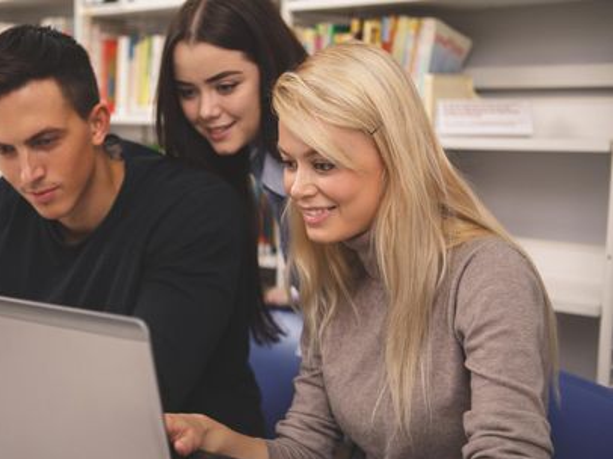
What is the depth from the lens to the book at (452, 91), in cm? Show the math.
Opposite edges: (422, 95), (477, 95)
Real span across the view ≈ 13.8 cm
Apparent span = 477 − 422 = 55 px
Focal length ≈ 840 px
Depth = focal length × real span / apparent span = 840 × 13.8 / 55 = 210.8 cm
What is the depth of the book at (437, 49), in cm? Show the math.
Opposite edges: (423, 17), (422, 90)
Real span across the view ≈ 18.6 cm
Apparent span = √((423 − 422)² + (90 − 17)²) = 73 px
Depth = focal length × real span / apparent span = 840 × 18.6 / 73 = 214.0 cm
